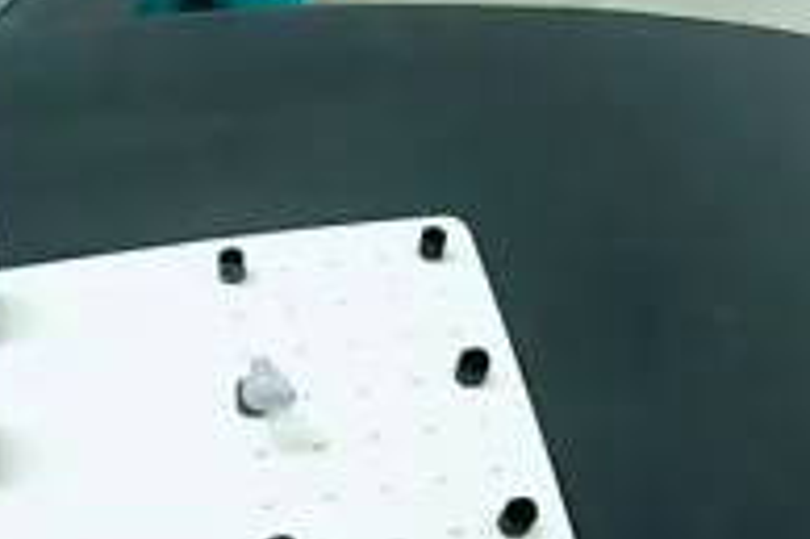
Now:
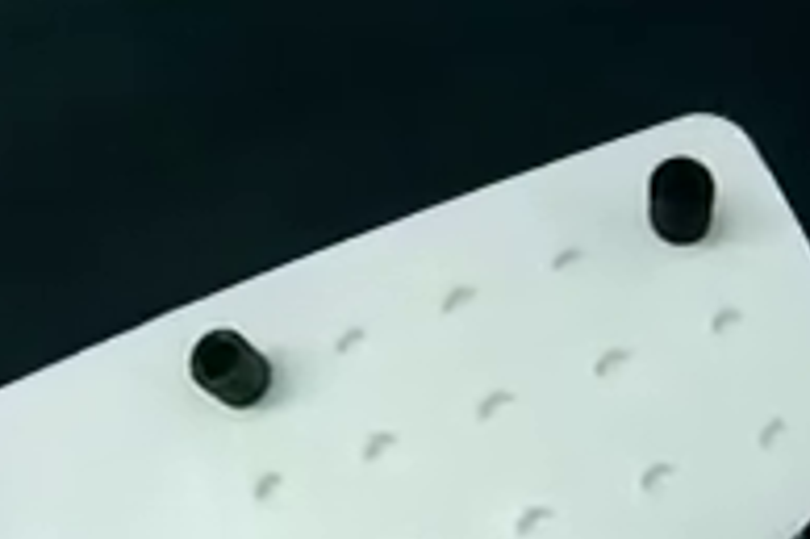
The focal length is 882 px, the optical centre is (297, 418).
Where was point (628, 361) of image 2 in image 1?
[398, 298]
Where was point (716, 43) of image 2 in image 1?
[466, 194]
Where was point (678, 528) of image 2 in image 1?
[411, 357]
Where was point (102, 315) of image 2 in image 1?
[151, 242]
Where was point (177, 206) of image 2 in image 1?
[197, 204]
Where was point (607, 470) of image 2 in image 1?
[385, 333]
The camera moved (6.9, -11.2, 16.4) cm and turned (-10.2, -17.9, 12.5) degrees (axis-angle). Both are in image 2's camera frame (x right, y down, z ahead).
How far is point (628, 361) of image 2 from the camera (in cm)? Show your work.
Same point in image 1: (398, 298)
Lens distortion: too large to triangulate
Estimated depth ≈ 13.1 cm
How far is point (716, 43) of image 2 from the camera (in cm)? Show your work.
Same point in image 1: (466, 194)
Lens distortion: too large to triangulate
Estimated depth ≈ 15.1 cm
